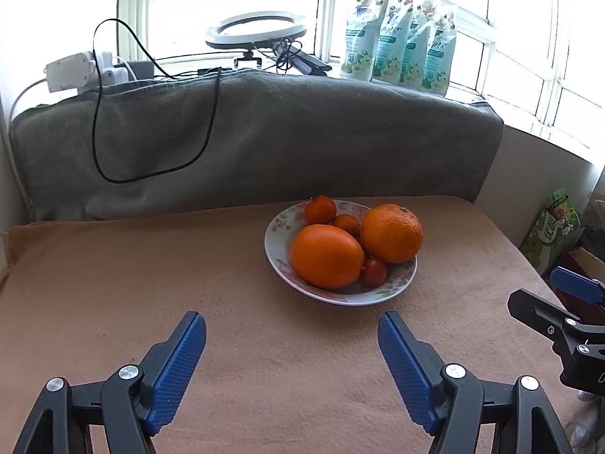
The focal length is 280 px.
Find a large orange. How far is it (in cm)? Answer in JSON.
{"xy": [326, 255], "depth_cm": 26.6}
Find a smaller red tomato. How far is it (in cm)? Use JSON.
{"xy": [374, 268], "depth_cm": 28.4}
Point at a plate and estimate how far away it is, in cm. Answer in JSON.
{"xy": [288, 223], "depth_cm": 35.6}
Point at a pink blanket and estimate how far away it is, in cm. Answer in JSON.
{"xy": [291, 422], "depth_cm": 18.8}
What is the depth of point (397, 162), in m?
0.399
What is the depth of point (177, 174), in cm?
33.2
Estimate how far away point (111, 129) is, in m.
0.271
